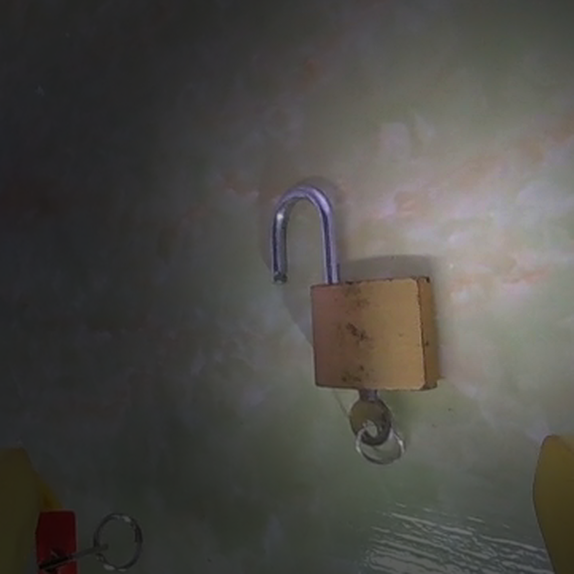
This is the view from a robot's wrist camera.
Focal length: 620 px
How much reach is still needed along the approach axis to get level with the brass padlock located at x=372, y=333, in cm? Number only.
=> 11.6
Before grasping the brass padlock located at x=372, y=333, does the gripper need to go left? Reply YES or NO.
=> NO
